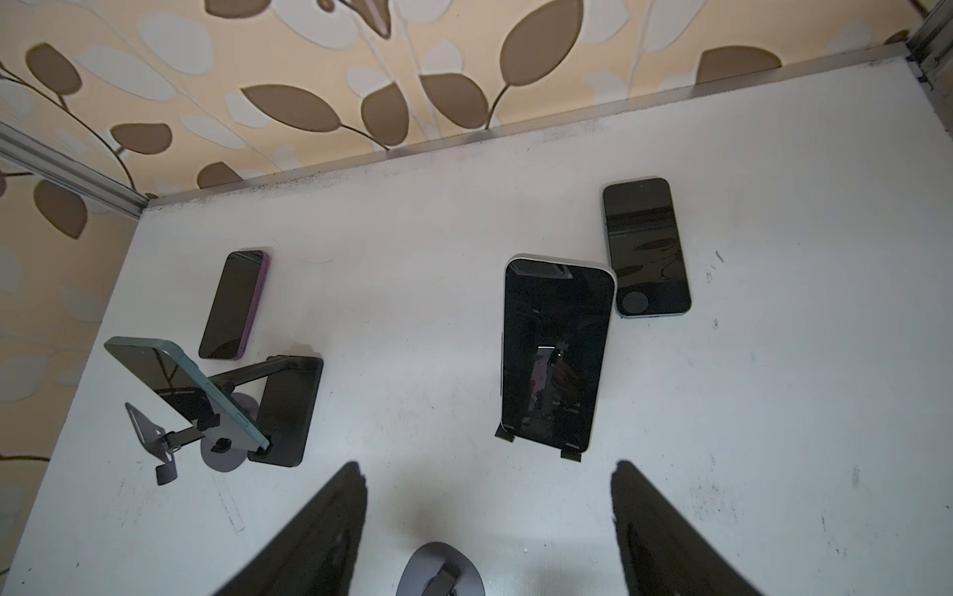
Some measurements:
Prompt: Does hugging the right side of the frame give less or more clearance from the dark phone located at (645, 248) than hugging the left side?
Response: less

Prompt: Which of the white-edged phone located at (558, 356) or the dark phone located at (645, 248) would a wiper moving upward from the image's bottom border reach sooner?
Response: the white-edged phone

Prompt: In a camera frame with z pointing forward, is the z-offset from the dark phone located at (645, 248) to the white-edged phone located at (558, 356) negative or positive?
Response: negative

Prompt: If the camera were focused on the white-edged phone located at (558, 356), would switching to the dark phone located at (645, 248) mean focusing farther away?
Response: yes

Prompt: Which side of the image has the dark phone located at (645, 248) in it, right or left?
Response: right

